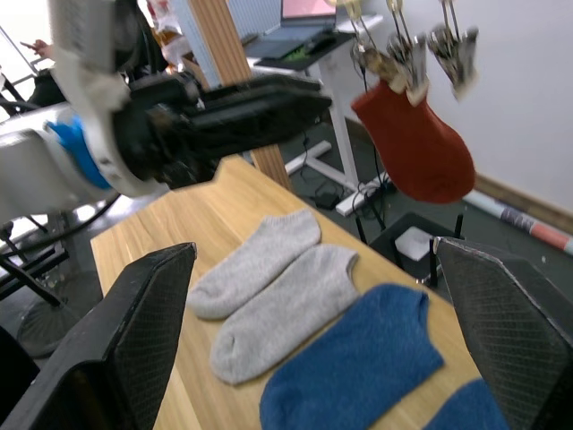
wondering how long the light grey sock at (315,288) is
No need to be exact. around 19 cm
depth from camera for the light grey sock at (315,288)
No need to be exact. around 37 cm
